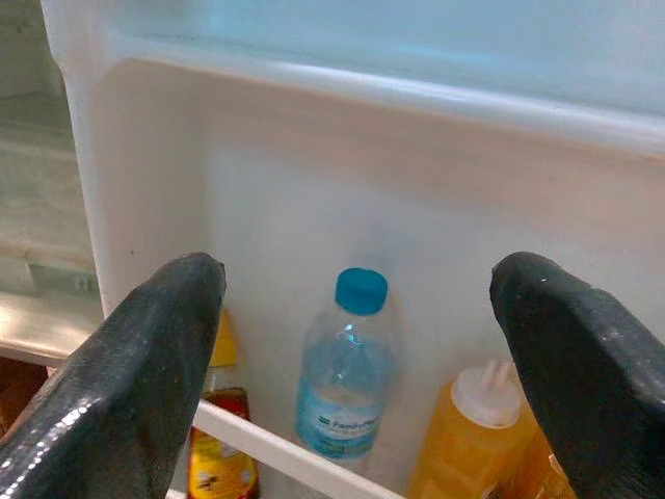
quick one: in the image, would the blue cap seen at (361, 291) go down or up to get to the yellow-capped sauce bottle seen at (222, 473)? Down
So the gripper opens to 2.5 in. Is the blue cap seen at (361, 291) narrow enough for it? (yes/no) Yes
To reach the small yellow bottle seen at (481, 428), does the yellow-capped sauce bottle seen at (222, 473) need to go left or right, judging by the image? Right
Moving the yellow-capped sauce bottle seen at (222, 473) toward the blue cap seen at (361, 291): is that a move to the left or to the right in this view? Right
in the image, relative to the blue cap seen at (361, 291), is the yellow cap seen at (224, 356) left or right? Left
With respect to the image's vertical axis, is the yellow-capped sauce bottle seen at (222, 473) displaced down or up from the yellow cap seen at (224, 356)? Down
